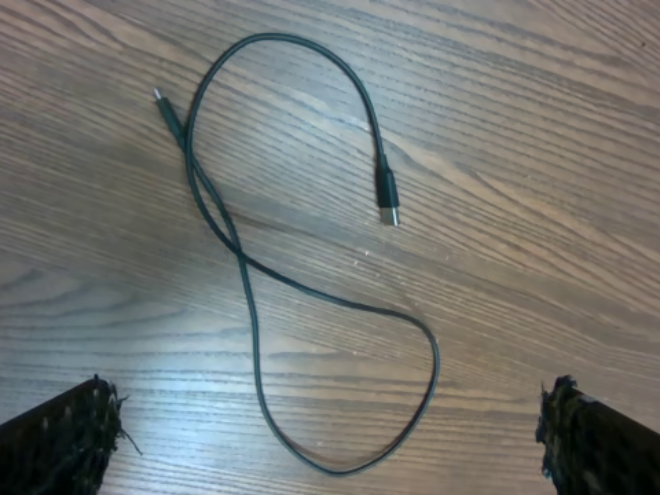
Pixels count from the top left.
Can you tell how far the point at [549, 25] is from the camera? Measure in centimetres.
31.2 centimetres
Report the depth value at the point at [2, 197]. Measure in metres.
0.268 metres
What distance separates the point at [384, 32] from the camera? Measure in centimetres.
29.0 centimetres
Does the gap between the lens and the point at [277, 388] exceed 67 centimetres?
Nope
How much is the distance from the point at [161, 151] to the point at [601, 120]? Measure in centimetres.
32.3 centimetres
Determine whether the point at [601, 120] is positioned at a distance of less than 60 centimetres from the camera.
Yep
